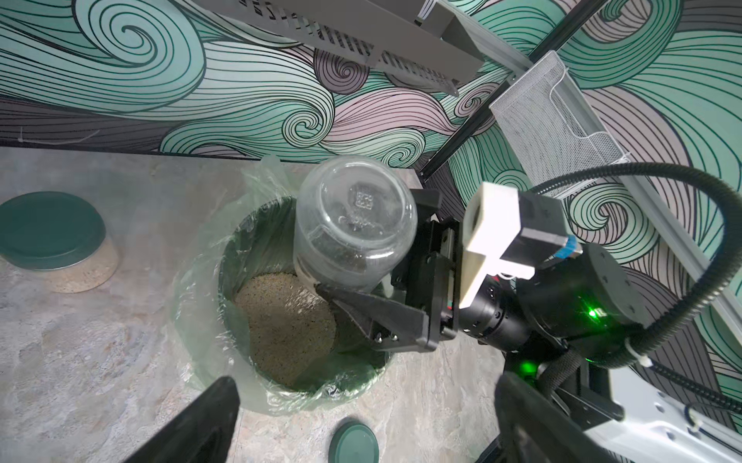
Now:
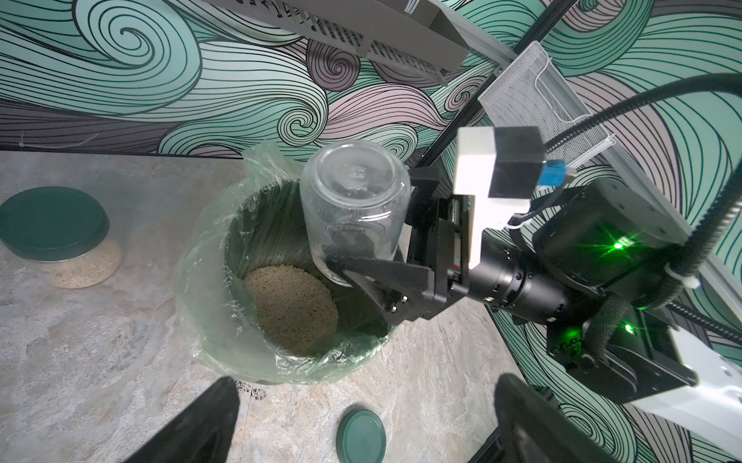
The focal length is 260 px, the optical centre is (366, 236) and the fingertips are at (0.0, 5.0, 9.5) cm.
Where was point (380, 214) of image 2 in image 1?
[383, 254]
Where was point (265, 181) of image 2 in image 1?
[265, 198]
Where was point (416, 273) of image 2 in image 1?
[412, 317]
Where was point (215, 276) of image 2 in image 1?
[208, 305]
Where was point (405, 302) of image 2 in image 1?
[395, 341]
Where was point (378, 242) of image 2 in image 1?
[375, 277]
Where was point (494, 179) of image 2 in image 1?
[510, 247]
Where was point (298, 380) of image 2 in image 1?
[290, 413]
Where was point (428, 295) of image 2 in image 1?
[421, 341]
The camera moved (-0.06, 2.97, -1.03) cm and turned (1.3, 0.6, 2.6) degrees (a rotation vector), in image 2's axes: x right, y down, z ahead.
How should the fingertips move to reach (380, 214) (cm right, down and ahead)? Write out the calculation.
In image 1: (383, 254)
Lens distortion: small
With the camera's turn undone = (383, 254) rotated by (-1.3, -0.6, -2.6) degrees = (381, 259)
Parallax in y = 259 - 214 = 45 px
Pixels from centre = 259 - 236 = 23 px
Depth = (focal length × move down - pixels from centre × move ahead) / parallax = (260 × 2.97 - 23 × (-1.03)) / 45 = (772.2 - (-23.69)) / 45 = 795.89 / 45 = 17.7 cm
Right of the camera = (x - centre x) × depth / focal length = (380 - 366) × 17.7 / 260 = 1.0 cm
Down from the camera = (y - centre y) × depth / focal length = (214 - 236) × 17.7 / 260 = -1.5 cm
From the fingertips = (right, down, depth) - fingertips = (1.0, -1.5, 17.7) - (0.0, 5.0, 9.5) = (1.0, -6.5, 8.2) cm
Between the fingers? no
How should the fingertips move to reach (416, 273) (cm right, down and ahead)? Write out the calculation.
In image 1: (412, 317)
Lens distortion: small
With the camera's turn undone = (412, 317) rotated by (-1.3, -0.6, -2.6) degrees = (413, 321)
Parallax in y = 321 - 273 = 48 px
Pixels from centre = 321 - 236 = 85 px
Depth = (focal length × move down - pixels from centre × move ahead) / parallax = (260 × 2.97 - 85 × (-1.03)) / 48 = (772.2 - (-87.55)) / 48 = 859.75 / 48 = 17.9 cm
Right of the camera ≈ 3.5 cm
Down from the camera ≈ 2.4 cm
From the fingertips = (right, down, depth) - fingertips = (3.5, 2.4, 17.9) - (0.0, 5.0, 9.5) = (3.5, -2.6, 8.4) cm
Between the fingers? no
